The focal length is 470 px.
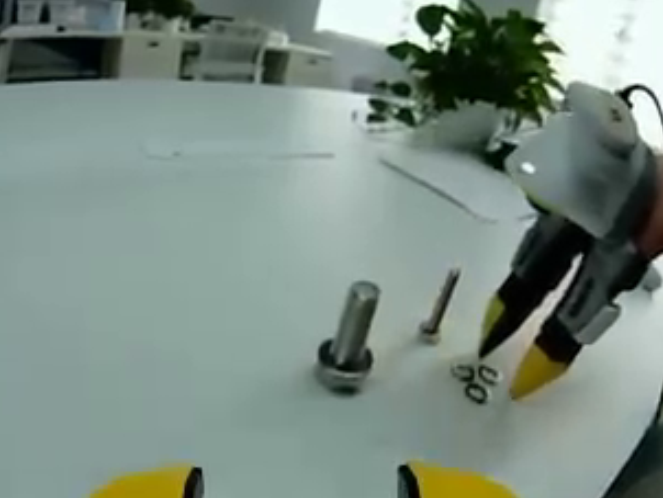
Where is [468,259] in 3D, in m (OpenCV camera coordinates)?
(0.153, 0.011, 0.500)

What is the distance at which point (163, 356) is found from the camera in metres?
0.266

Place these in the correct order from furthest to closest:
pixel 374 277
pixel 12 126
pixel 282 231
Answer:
pixel 12 126 → pixel 282 231 → pixel 374 277

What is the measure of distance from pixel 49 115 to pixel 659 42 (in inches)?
110.52

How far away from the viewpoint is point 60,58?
13.730 feet

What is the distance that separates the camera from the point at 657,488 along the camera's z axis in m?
0.238

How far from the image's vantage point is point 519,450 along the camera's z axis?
259mm

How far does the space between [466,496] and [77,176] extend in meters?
0.510

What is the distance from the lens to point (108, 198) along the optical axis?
1.425 ft

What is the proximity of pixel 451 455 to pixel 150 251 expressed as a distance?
27.8 centimetres

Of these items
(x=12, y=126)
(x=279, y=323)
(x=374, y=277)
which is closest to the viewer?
(x=279, y=323)

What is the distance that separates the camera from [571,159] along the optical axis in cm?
21.6

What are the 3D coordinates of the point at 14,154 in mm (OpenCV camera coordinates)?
(-405, -126, 488)

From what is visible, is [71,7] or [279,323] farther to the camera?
[71,7]

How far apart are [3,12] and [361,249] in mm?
5416

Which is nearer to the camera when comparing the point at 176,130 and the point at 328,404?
the point at 328,404

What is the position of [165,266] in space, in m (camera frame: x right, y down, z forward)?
(-0.131, 0.014, 0.351)

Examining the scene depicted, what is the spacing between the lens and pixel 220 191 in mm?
509

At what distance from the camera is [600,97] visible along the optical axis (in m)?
0.200

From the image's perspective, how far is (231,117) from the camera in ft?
2.713

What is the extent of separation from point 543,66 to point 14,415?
3.621ft

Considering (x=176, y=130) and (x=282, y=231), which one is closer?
(x=282, y=231)

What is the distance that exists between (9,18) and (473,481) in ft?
18.528
